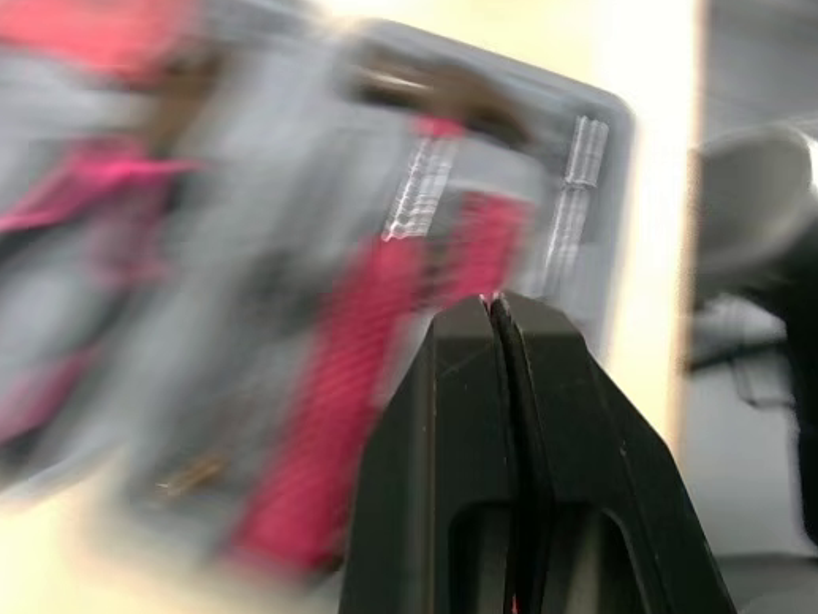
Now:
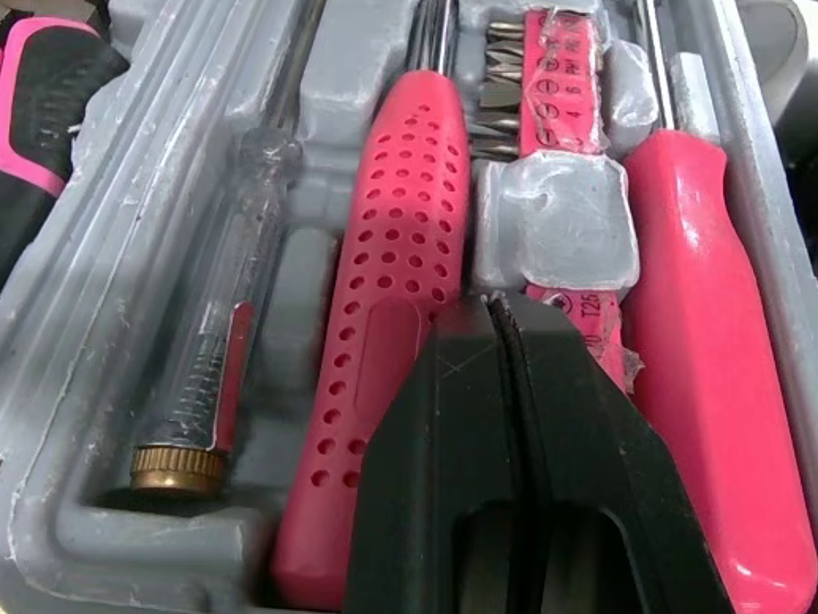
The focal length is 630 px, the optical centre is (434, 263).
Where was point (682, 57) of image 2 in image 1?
[582, 249]
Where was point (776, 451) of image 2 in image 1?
hidden
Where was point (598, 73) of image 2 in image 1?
[522, 253]
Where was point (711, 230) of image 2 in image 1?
hidden
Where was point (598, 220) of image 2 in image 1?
hidden
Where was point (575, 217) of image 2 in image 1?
hidden
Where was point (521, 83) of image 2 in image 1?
[469, 255]
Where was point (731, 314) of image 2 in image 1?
hidden
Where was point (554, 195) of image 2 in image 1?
hidden
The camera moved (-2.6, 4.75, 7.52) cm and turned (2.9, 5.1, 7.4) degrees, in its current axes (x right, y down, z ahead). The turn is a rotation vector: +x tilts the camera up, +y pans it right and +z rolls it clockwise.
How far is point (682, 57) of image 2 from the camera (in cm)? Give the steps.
Match in image 1: (582, 249)
Lens distortion: small
Without the rotation = (582, 249) rotated by (-2.9, -5.1, -7.4) degrees = (523, 266)
Disparity in y = 266 - 57 = 209 px
Pixels from centre = 266 - 263 = 3 px
Depth = (focal length × move down - pixels from centre × move ahead) / disparity = (630 × 4.75 - 3 × 7.52) / 209 = (2992.5 - 22.56) / 209 = 2969.94 / 209 = 14.2 cm
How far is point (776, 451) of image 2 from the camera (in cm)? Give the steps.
Match in image 1: hidden, so can't triangulate
Depth by eye ≈ 8.8 cm
